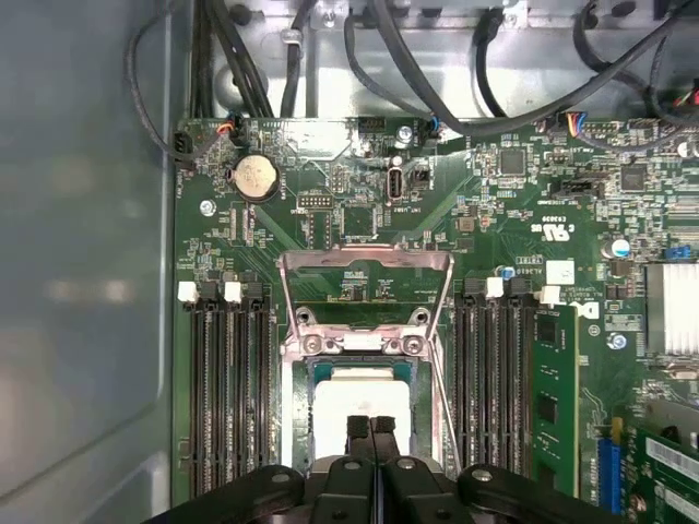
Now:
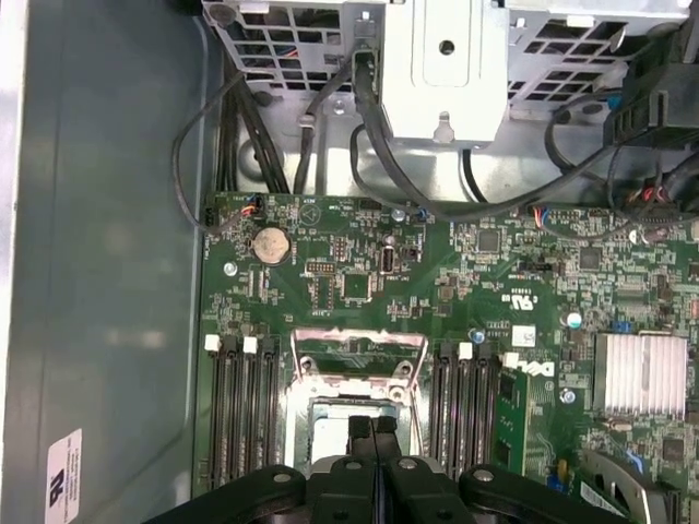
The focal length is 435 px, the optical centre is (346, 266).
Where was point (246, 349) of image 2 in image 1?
[228, 298]
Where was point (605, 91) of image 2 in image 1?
out of view
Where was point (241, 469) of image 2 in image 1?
[230, 448]
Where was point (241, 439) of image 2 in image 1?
[228, 411]
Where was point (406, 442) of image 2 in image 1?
[427, 404]
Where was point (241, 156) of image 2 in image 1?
[218, 83]
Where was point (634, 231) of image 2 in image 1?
[683, 144]
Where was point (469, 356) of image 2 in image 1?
[498, 293]
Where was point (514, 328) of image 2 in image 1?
[549, 263]
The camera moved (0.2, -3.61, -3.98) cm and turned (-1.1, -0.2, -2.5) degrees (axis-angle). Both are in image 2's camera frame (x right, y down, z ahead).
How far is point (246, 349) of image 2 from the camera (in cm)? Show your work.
Same point in image 1: (228, 298)
Lens distortion: small
Without the rotation = (228, 298) rotated by (1.1, 0.2, 2.5) degrees = (229, 284)
Parallax in y = 284 - 349 = -65 px
Pixels from centre = 284 - 266 = 18 px
Depth = (focal length * move down - pixels from centre * move ahead) / parallax = (435 * (-3.61) - 18 * (-3.98)) / (-65) = (-1570.35 - (-71.64)) / (-65) = -1498.71 / (-65) = 23.1 cm
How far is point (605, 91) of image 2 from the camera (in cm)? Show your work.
Same point in image 1: out of view, so can't triangulate
Depth by eye: about 22.9 cm
